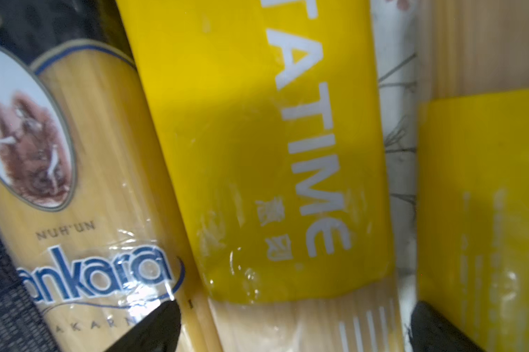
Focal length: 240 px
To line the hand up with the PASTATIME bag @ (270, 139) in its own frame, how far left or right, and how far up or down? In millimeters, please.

7 left; 65 up

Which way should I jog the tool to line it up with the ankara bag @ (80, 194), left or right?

left

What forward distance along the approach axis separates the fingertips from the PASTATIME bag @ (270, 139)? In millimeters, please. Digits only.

10

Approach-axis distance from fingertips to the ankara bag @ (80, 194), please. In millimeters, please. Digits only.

17

